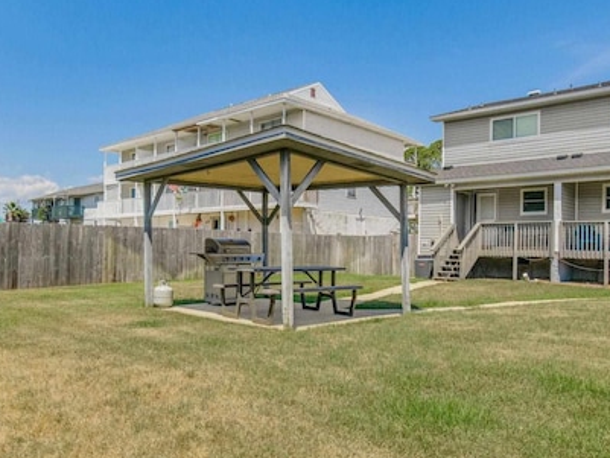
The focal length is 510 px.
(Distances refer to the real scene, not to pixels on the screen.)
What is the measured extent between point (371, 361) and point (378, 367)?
269 millimetres

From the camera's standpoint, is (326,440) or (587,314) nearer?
(326,440)

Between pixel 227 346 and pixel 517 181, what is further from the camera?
pixel 517 181

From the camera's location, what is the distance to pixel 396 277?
1865 cm

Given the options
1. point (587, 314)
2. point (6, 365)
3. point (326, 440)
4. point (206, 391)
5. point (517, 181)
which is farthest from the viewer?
point (517, 181)

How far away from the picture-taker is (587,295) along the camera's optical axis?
12000 mm

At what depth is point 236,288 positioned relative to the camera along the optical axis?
374 inches

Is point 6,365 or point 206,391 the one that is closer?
point 206,391

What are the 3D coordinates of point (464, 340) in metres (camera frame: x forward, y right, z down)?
(6.32, 2.02, 1.41)

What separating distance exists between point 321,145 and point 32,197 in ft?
167

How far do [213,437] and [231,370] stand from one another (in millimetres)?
1736

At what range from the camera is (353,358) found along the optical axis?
548cm

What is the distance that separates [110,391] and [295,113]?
819 inches

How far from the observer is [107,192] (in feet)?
119

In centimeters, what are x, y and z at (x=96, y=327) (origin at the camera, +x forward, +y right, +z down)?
(765, -307, 147)

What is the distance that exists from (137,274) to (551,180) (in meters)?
13.6

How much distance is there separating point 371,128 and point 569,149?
11376 millimetres

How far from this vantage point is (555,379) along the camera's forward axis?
4.40 m

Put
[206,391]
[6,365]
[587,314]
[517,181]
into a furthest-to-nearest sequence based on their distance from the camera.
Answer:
[517,181] → [587,314] → [6,365] → [206,391]

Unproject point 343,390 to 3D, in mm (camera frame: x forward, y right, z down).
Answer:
(4322, 330, 1392)

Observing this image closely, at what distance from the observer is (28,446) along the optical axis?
129 inches

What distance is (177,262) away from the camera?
58.4 feet

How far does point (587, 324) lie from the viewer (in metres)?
7.32
